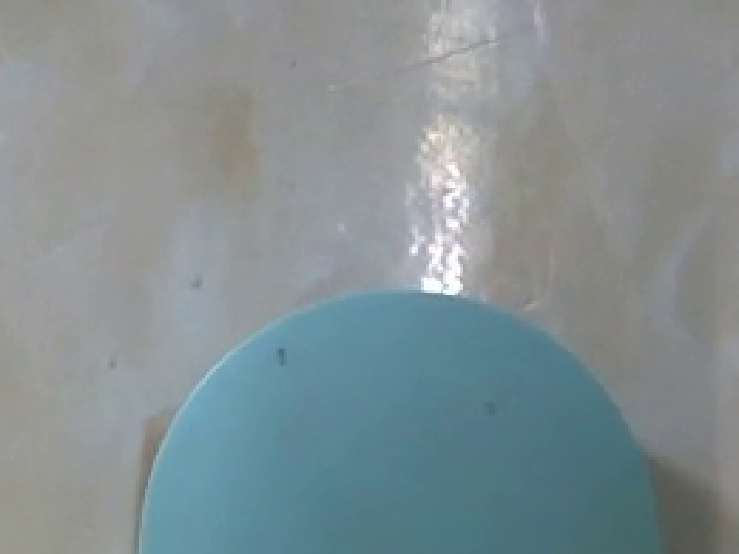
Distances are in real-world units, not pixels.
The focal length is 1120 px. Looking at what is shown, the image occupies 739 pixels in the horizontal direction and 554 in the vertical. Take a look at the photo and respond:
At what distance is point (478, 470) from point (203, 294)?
4.0 centimetres

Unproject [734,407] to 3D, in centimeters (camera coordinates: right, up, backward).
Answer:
(3.6, -1.3, -10.7)

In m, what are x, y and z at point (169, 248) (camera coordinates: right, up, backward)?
(-0.019, 0.003, -0.112)

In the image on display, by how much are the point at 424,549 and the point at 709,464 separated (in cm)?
3.9

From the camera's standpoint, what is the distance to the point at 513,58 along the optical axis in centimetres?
11.3

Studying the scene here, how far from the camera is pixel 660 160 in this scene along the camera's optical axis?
4.35 inches

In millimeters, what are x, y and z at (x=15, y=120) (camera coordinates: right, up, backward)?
(-35, 15, -114)

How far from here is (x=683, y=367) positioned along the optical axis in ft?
0.353

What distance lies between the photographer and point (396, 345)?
3.29 inches

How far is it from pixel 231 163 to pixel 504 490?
0.156ft

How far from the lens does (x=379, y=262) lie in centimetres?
11.0

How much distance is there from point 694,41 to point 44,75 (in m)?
0.065

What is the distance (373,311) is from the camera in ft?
0.278

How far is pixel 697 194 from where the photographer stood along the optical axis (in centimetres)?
11.0

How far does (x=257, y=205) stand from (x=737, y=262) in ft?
0.157

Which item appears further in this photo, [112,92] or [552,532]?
[112,92]

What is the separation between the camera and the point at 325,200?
0.366ft

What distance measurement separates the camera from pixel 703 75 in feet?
0.366

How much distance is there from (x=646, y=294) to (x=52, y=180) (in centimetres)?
6.0
